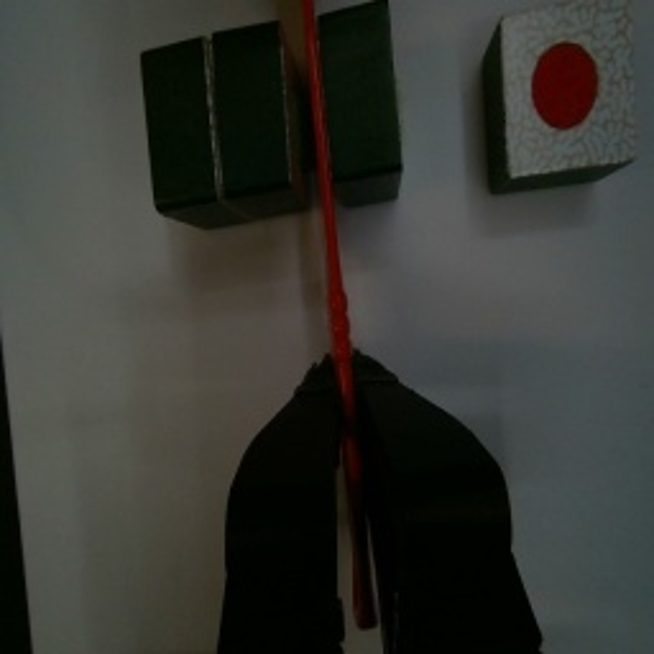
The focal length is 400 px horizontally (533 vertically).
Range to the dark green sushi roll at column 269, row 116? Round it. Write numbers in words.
Eleven centimetres.
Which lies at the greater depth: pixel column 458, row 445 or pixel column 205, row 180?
Pixel column 205, row 180.
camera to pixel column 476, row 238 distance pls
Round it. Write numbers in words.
Fourteen centimetres.
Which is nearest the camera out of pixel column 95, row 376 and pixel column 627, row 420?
Pixel column 627, row 420.
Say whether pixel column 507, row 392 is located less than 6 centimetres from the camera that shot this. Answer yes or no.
No.
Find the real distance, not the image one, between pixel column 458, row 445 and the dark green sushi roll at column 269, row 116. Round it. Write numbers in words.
Eight centimetres.
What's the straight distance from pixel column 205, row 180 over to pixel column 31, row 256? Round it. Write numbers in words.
Ten centimetres.
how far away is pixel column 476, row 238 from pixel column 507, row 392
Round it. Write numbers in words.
Four centimetres.
